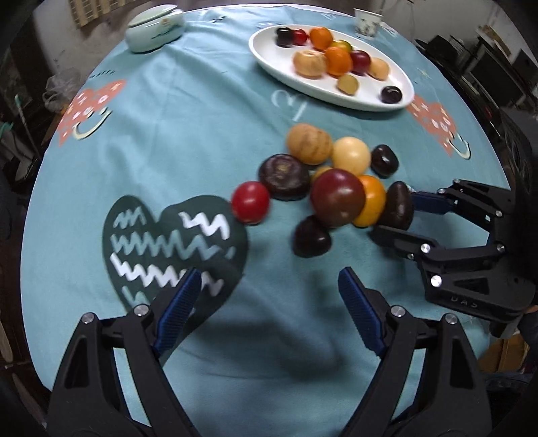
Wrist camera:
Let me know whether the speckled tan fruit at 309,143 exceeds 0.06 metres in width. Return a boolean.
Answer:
false
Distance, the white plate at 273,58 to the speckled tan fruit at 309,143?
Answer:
0.187 metres
